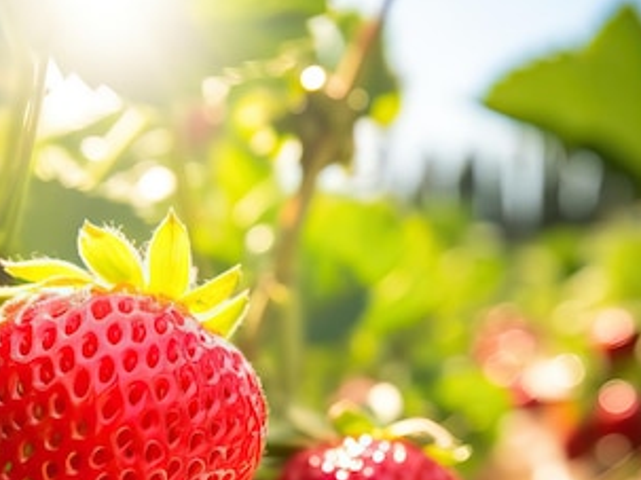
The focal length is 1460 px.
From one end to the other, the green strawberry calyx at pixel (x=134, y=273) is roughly 1.1 in.
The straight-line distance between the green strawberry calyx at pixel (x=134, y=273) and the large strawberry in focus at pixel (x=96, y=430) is 0.8 in.
